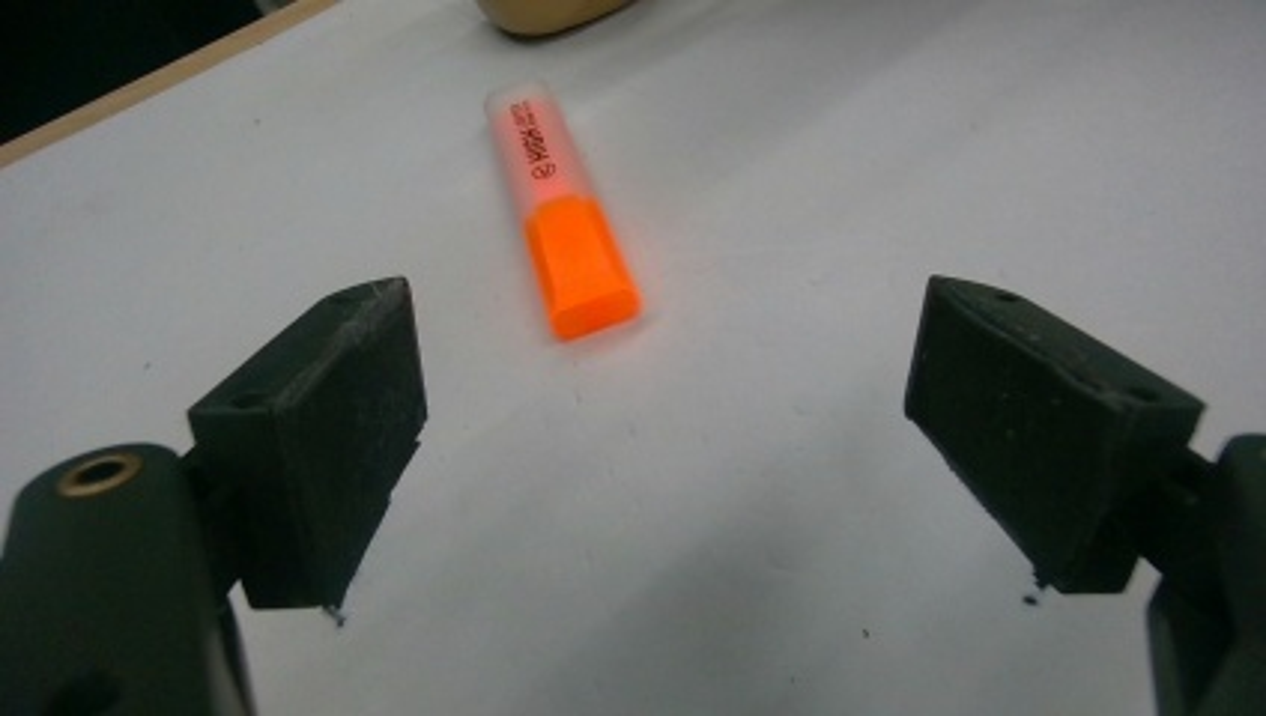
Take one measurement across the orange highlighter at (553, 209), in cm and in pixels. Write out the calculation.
True size ≈ 2.2 cm
Opposite edges: (522, 220), (593, 196)
Apparent size = sqrt((593 - 522)^2 + (220 - 196)^2) = 75 px
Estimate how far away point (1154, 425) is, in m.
0.067
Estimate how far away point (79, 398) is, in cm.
19.5
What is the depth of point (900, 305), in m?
0.160
